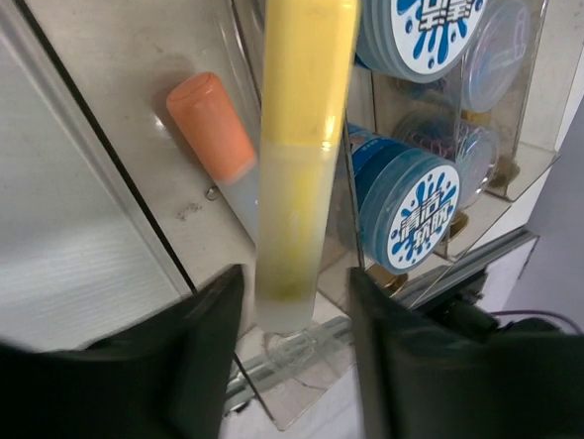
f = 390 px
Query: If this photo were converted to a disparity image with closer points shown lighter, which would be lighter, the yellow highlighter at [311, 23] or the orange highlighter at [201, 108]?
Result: the yellow highlighter
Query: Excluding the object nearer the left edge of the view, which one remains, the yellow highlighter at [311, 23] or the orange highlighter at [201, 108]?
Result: the yellow highlighter
